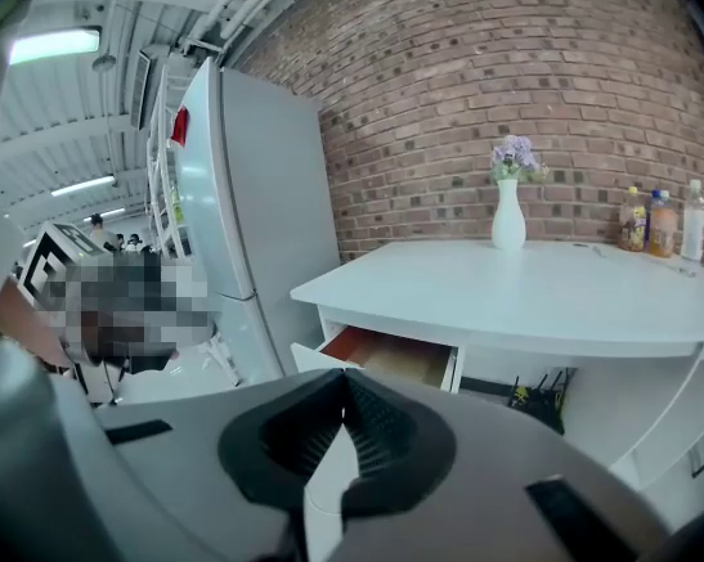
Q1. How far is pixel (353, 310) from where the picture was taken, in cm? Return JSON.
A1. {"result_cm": 30.8}

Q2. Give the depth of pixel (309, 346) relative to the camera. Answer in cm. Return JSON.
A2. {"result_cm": 84.1}

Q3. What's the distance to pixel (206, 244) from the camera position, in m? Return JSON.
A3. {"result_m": 0.618}

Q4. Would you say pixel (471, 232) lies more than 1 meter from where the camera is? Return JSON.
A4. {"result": false}

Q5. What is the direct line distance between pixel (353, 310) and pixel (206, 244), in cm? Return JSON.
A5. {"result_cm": 65.2}

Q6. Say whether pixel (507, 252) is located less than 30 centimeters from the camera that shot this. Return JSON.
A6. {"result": false}

